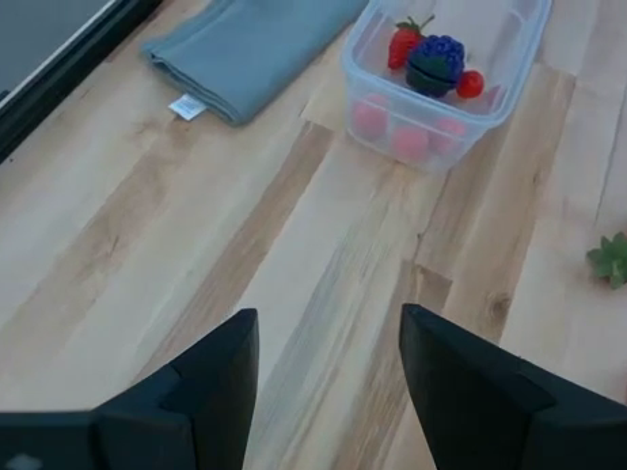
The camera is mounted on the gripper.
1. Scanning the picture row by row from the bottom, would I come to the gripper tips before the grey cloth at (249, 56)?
Yes.
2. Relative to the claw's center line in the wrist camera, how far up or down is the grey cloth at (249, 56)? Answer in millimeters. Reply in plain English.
Nudge it 84 millimeters up.
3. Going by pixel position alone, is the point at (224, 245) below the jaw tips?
No.
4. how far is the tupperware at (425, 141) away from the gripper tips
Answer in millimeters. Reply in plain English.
My estimate: 254 millimeters.
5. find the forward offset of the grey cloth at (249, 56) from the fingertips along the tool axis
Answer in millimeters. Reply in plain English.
Still 334 millimeters.
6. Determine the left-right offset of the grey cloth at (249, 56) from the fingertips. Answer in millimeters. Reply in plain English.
Around 46 millimeters to the left.
